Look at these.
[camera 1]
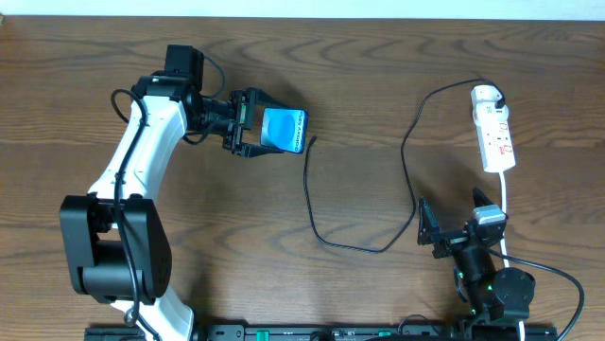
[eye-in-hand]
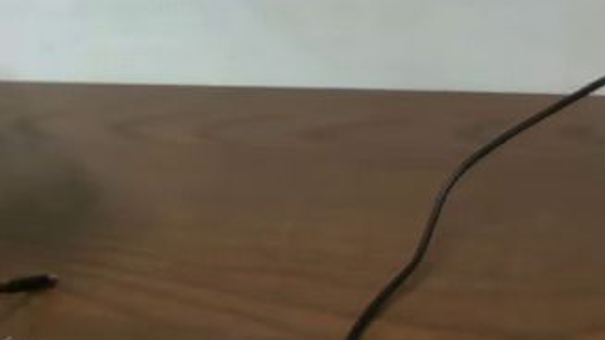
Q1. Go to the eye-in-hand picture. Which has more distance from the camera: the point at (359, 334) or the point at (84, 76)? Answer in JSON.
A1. {"estimate": "point at (84, 76)"}

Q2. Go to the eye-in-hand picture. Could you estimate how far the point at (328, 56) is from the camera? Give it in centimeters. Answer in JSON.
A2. {"estimate_cm": 60.1}

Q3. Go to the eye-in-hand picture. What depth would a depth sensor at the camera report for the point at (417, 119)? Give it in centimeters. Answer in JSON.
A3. {"estimate_cm": 54.2}

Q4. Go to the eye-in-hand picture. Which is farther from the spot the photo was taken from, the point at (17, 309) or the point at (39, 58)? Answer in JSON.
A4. {"estimate": "point at (39, 58)"}

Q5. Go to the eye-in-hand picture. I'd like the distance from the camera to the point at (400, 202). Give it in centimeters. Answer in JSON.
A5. {"estimate_cm": 43.0}

